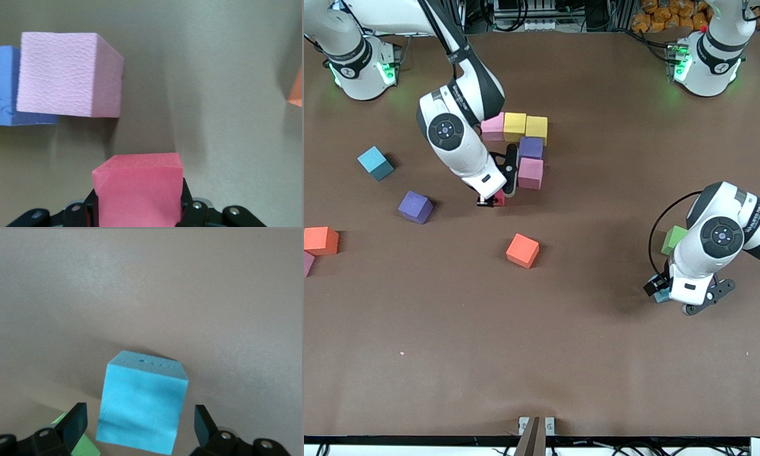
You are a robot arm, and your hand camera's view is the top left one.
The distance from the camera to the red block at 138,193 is 123 mm.
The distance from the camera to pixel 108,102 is 169 mm.
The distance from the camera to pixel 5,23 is 222 mm.
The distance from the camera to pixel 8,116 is 155 mm.
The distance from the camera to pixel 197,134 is 188 mm.
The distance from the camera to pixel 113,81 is 178 mm.
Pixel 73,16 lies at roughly 209 mm from the camera.
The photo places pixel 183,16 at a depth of 192 mm.
